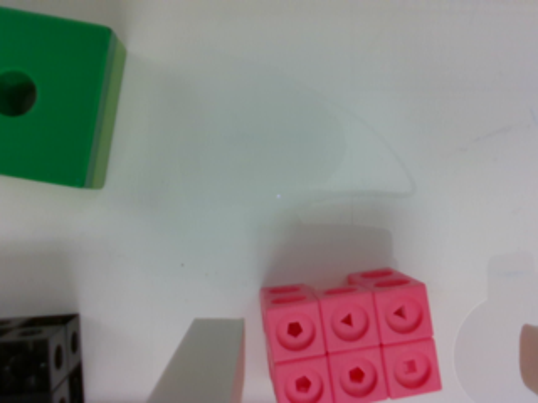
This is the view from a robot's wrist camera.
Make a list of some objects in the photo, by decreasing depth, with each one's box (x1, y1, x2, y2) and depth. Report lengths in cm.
pink cube block: [348, 267, 412, 287], 20.4 cm
pink cube block: [382, 339, 442, 398], 18.4 cm
pink cube block: [370, 277, 434, 344], 18.3 cm
pink cube block: [330, 348, 388, 403], 18.3 cm
pink cube block: [316, 285, 380, 353], 18.1 cm
pink cube block: [274, 356, 333, 403], 18.0 cm
pink cube block: [262, 289, 326, 363], 18.0 cm
green square block: [0, 7, 126, 188], 18.0 cm
black cube block: [0, 314, 84, 403], 17.4 cm

